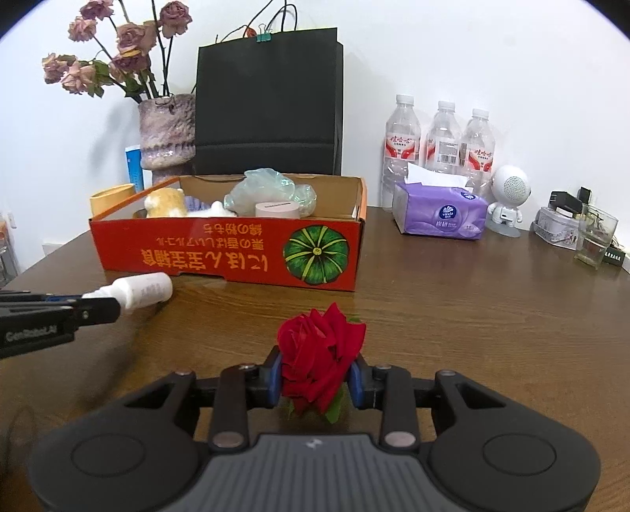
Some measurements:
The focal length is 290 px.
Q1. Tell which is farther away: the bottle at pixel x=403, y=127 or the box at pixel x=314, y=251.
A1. Between the bottle at pixel x=403, y=127 and the box at pixel x=314, y=251, the one lying at greater depth is the bottle.

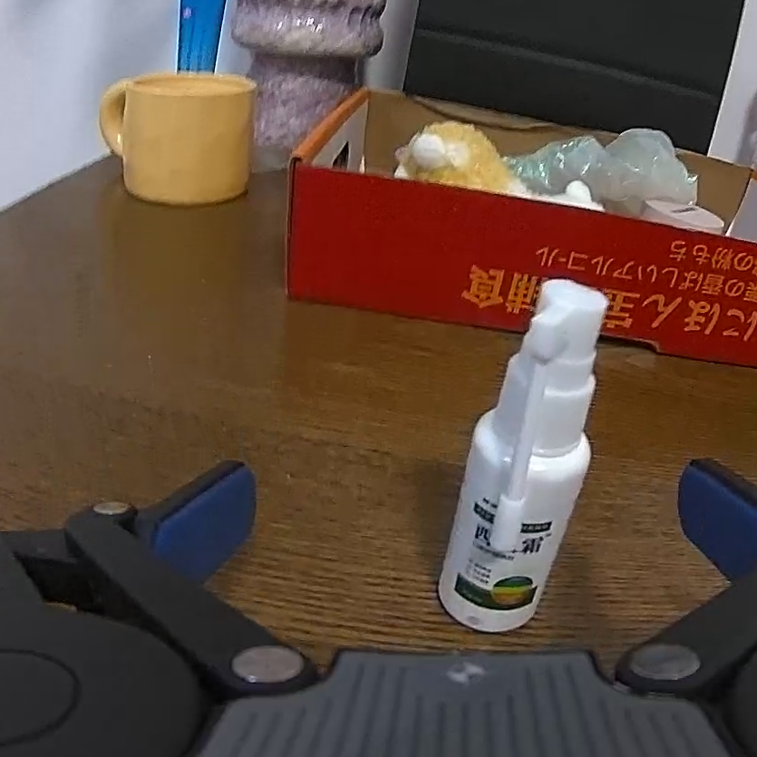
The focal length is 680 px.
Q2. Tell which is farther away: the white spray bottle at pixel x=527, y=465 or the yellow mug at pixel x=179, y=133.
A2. Between the white spray bottle at pixel x=527, y=465 and the yellow mug at pixel x=179, y=133, the one lying at greater depth is the yellow mug.

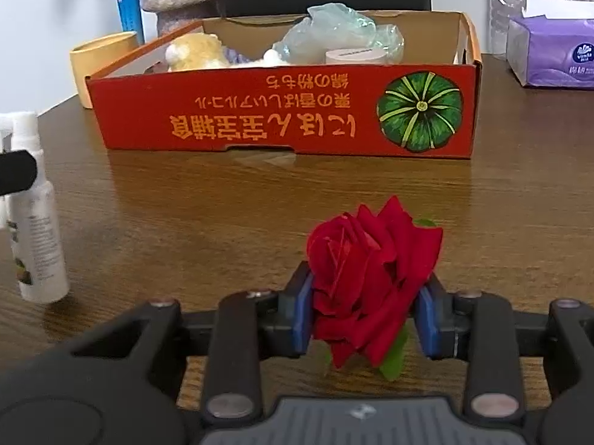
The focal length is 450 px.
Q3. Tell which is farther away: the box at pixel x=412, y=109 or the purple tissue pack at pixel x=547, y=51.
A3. Between the box at pixel x=412, y=109 and the purple tissue pack at pixel x=547, y=51, the one lying at greater depth is the purple tissue pack.

